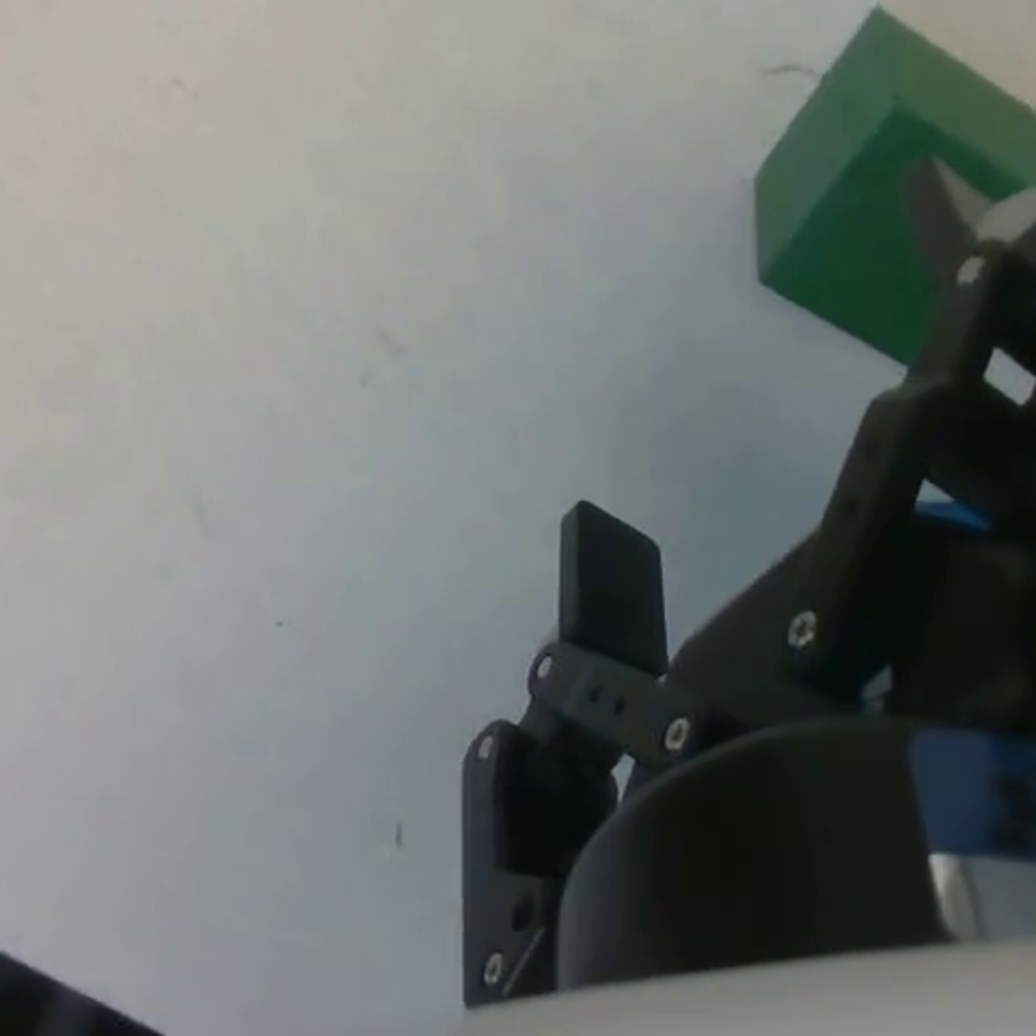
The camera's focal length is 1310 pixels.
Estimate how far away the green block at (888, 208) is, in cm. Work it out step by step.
Physical size ≈ 6.6 cm
Edges: (814, 314), (981, 78)
Size in the image = sqrt((981 - 814)^2 + (314 - 78)^2) = 289 px
Distance from the camera = focal length * physical size / size in the image = 1310 * 6.6 / 289 = 29.9 cm
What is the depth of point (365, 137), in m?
0.331
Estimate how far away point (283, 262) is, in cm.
35.8
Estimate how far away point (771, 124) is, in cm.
32.1
